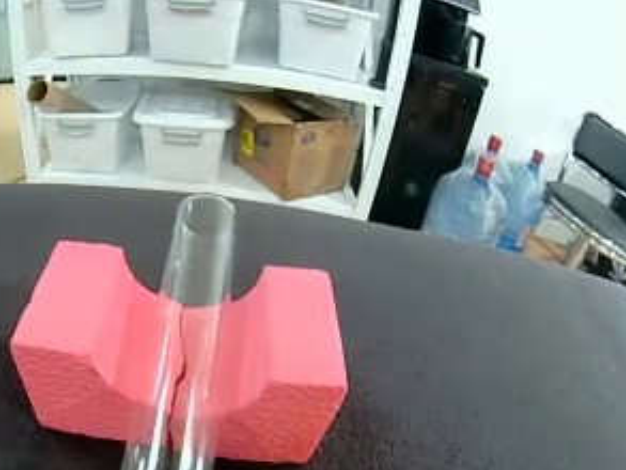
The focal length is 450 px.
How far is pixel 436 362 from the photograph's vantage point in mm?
171

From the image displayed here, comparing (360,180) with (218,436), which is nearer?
(218,436)

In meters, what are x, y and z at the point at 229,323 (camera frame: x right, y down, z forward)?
(-0.023, 0.024, 0.121)

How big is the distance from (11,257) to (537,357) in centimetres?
24.3

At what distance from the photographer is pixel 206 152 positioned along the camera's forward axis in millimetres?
1387

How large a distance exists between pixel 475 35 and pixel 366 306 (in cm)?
168.6

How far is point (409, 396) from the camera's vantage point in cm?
15.3

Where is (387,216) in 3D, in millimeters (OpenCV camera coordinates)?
(294, -76, 1756)

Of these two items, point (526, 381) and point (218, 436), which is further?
point (526, 381)

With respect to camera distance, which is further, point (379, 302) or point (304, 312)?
point (379, 302)

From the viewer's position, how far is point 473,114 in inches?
60.93

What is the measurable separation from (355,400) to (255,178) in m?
1.438

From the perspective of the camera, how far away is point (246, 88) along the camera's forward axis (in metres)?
1.523

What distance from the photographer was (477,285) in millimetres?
228

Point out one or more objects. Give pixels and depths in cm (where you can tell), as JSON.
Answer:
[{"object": "clear glass test tube", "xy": [174, 381]}, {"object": "pink foam block", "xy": [259, 362], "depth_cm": 10.3}]

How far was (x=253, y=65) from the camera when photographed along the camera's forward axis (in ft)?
4.145

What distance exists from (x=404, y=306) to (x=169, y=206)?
0.398ft

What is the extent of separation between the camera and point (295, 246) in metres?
0.212
